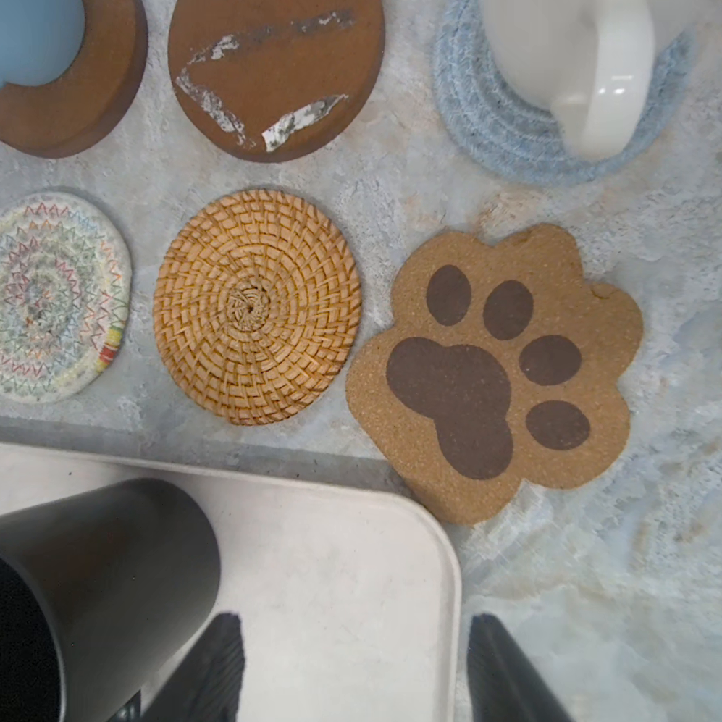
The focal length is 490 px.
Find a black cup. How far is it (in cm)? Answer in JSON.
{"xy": [80, 585], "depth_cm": 15.8}
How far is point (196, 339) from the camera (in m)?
0.242
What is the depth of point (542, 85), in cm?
18.1
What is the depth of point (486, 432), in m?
0.211
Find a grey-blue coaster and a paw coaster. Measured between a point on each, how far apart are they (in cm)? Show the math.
Grey-blue coaster: at (504, 129), depth ≈ 21.5 cm
Paw coaster: at (485, 397), depth ≈ 21.1 cm
Gap across the image ≈ 11.1 cm
Depth gap = 21.5 − 21.1 = 0.4 cm
Total distance = √(gap across the image² + depth gap²) = √(11.1² + 0.4²) = 11.1 cm
